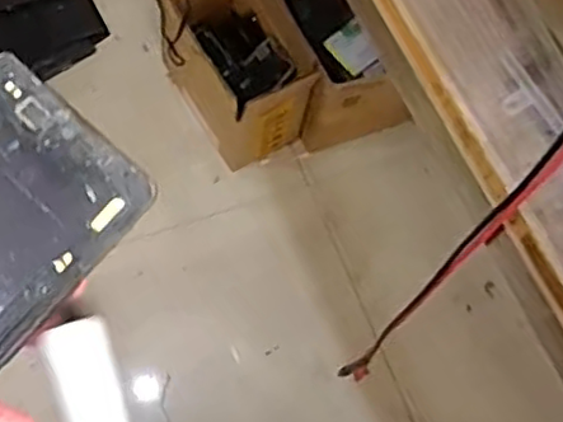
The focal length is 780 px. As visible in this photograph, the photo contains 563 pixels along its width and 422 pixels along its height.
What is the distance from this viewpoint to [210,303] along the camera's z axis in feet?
3.328

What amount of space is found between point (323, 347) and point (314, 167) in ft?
0.821

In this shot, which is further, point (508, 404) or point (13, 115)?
point (508, 404)

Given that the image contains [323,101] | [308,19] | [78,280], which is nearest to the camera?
[78,280]

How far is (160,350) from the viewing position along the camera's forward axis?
0.984 metres

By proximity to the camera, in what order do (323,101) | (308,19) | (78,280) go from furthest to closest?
(308,19), (323,101), (78,280)

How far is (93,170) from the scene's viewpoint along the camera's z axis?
0.254 metres

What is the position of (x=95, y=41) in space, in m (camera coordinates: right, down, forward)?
(-0.278, -0.253, 1.125)

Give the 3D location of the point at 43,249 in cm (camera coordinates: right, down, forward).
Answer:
(-7.9, 1.3, 24.9)

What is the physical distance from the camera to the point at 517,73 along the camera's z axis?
1.424ft

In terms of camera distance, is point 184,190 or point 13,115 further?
point 184,190

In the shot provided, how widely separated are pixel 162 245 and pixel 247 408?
0.236m

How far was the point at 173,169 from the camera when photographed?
1071 mm

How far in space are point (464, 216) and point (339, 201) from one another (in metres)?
0.160

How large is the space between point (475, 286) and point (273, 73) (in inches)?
14.98

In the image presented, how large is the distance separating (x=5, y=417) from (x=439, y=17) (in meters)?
0.331

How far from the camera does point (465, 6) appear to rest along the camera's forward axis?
46.4 cm

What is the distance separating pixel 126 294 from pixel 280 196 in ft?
0.812

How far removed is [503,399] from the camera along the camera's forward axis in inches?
39.40

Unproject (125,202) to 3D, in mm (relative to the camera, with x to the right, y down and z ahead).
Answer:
(-53, -3, 256)

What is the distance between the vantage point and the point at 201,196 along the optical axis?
105.9 cm

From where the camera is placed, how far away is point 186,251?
1033mm
